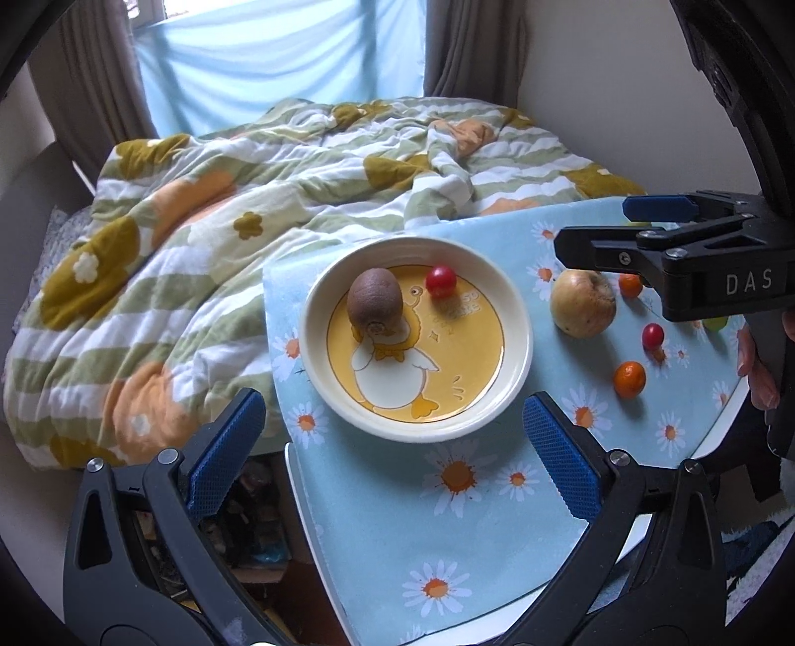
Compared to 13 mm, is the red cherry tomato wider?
Yes
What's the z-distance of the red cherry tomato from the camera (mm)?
285 mm.
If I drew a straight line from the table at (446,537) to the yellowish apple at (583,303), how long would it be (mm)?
~230 mm
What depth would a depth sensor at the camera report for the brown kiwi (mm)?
256 mm, roughly.
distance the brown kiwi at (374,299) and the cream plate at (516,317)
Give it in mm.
Estimated: 129 mm.
